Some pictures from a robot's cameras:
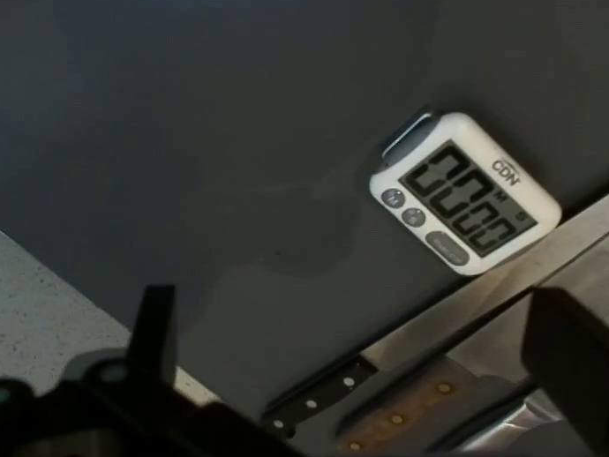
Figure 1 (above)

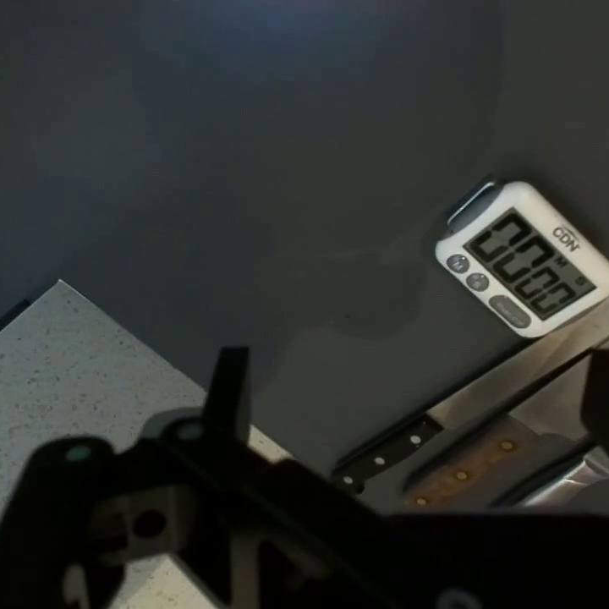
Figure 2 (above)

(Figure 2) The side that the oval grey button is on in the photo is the right.
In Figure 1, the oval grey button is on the right.
